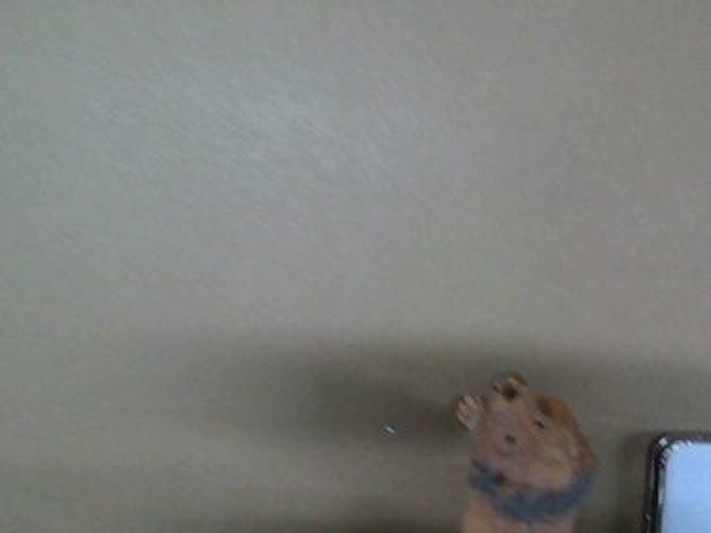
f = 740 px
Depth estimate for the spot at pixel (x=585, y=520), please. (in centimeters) approximately 24.3 cm
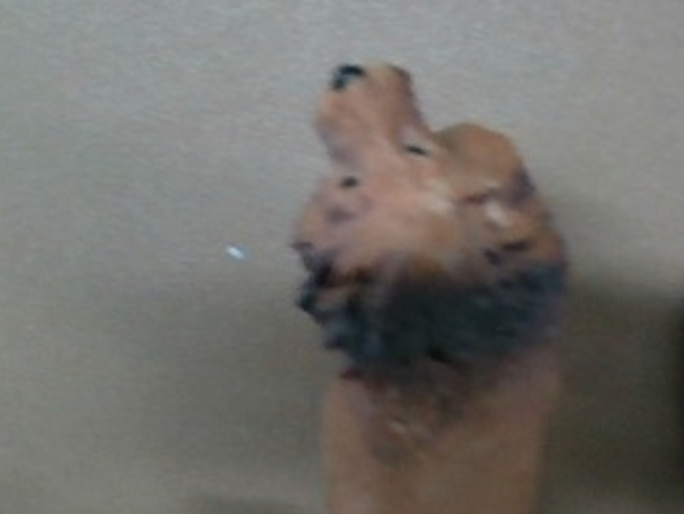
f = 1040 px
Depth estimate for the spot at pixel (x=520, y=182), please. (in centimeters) approximately 11.8 cm
